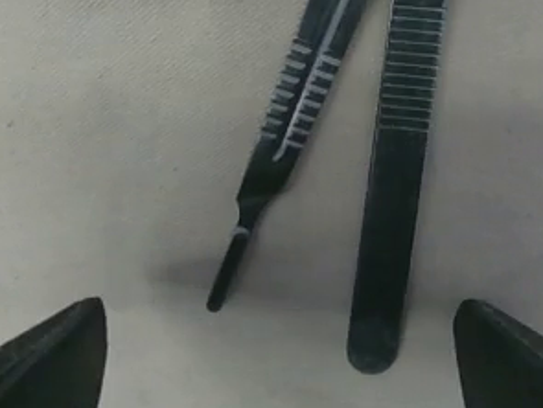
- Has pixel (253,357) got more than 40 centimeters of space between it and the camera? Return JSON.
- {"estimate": false}
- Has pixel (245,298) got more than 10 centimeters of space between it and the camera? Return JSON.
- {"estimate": true}
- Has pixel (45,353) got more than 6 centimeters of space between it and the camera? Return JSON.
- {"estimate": true}
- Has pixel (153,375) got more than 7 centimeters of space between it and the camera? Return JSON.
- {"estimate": true}
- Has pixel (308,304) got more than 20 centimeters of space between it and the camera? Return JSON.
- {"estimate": false}
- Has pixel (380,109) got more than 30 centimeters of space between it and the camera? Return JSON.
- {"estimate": false}
